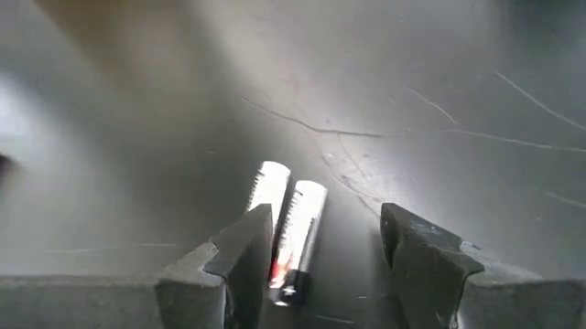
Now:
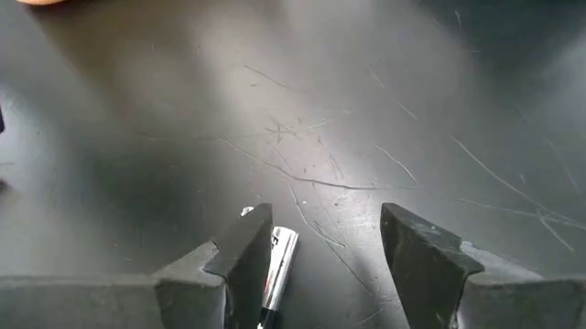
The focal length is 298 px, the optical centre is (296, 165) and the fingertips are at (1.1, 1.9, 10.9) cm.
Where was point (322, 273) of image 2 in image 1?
[355, 229]
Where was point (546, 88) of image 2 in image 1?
out of view
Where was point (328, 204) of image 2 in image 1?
[356, 155]
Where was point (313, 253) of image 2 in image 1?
[343, 209]
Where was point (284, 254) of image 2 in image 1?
[314, 211]
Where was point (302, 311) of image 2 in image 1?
[330, 273]
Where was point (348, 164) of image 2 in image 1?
[376, 110]
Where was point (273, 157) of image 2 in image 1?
[290, 110]
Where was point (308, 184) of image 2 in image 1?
[332, 135]
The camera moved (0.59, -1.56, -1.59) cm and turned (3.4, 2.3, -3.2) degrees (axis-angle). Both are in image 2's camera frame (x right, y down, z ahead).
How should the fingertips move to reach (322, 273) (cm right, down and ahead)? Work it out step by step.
Same point in image 1: (355, 229)
Lens distortion: small
With the camera's turn undone = (355, 229) rotated by (-3.4, -2.3, 3.2) degrees = (339, 250)
Disparity in y = 250 - 273 = -23 px
Pixels from centre = 250 - 165 = 85 px
Depth = (focal length × move down - pixels from centre × move ahead) / disparity = (298 × (-1.56) - 85 × (-1.59)) / (-23) = (-464.88 - (-135.15)) / (-23) = -329.73 / (-23) = 14.3 cm
Right of the camera = (x - centre x) × depth / focal length = (322 - 296) × 14.3 / 298 = 1.2 cm
Down from the camera = (y - centre y) × depth / focal length = (273 - 165) × 14.3 / 298 = 5.2 cm
Offset = (right, down, depth) - fingertips = (1.2, 5.2, 14.3) - (1.1, 1.9, 10.9) = (0.1, 3.3, 3.4) cm
Between the fingers? no
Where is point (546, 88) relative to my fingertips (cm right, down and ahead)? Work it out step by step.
Same point in image 1: out of view, so can't triangulate
Depth ≈ 17.6 cm
Right of the camera ≈ 14.9 cm
Down from the camera ≈ -4.7 cm
Offset = (right, down, depth) - fingertips = (14.9, -4.7, 17.6) - (1.1, 1.9, 10.9) = (13.8, -6.6, 6.7) cm
Between the fingers? no
